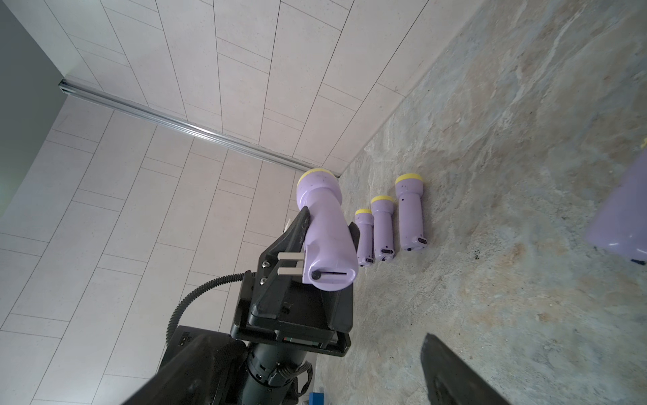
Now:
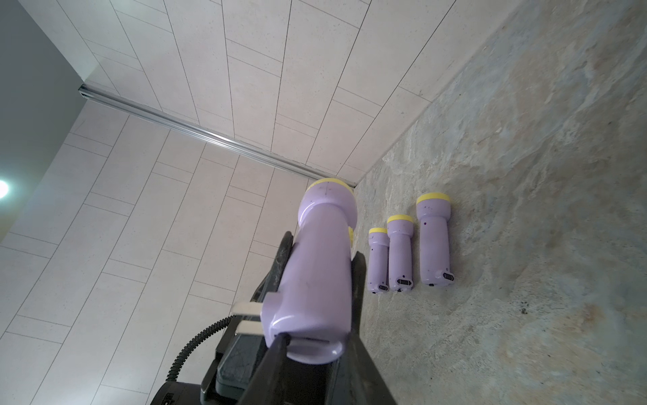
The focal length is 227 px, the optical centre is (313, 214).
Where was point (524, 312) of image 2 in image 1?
[476, 258]
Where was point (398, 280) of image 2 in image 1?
[382, 250]
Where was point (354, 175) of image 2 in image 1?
[338, 165]
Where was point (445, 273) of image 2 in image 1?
[419, 238]
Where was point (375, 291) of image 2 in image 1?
[363, 264]
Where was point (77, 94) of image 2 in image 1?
[57, 90]
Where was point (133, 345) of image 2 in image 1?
[134, 335]
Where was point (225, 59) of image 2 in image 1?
[215, 57]
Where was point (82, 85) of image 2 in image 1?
[62, 80]
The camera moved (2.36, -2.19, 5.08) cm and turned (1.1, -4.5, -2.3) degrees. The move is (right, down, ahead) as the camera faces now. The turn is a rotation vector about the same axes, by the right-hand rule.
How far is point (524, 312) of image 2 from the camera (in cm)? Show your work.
In image 1: (476, 258)
Lens distortion: small, but non-square pixels can throw off triangulation
Depth ≈ 21.8 cm
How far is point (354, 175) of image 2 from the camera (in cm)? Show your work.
In image 1: (338, 165)
Lens distortion: small
With the camera's turn undone = (338, 165) rotated by (-1.1, 4.5, 2.3) degrees = (358, 170)
Parallax in y = 170 - 175 = -5 px, too small to triangulate
Depth ≈ 78.9 cm
